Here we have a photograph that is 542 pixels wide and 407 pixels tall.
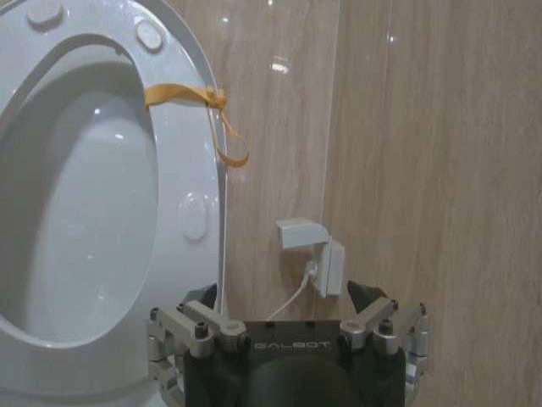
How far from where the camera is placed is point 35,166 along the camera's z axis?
36.0 centimetres

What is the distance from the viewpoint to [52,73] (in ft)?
1.161

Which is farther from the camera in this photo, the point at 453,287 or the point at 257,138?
the point at 257,138

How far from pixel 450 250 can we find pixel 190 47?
1.426ft

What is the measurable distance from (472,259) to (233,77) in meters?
0.588

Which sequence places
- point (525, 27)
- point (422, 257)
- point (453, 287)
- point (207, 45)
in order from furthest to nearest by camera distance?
point (207, 45), point (422, 257), point (453, 287), point (525, 27)

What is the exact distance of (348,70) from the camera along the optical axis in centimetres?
75.6

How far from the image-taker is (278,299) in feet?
2.310

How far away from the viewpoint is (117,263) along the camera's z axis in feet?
1.276

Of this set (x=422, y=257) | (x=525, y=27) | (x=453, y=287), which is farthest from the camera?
(x=422, y=257)

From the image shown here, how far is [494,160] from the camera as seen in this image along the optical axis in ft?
1.106

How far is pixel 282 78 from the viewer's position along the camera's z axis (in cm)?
72.9

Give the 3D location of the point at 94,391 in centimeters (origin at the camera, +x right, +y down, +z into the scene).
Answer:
(-21.6, 16.2, 32.5)

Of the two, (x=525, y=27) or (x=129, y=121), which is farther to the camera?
(x=129, y=121)

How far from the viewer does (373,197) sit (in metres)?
0.599

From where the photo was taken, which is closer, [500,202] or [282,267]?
[500,202]

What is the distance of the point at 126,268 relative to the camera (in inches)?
15.35

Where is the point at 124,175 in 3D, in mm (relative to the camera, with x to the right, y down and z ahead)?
(-223, -39, 403)

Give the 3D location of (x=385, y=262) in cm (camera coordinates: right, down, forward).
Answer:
(22.0, 7.6, 53.9)

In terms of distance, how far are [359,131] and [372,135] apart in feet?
0.202

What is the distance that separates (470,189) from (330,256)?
0.310 meters

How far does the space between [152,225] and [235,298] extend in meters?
0.331

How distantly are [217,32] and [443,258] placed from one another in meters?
0.633
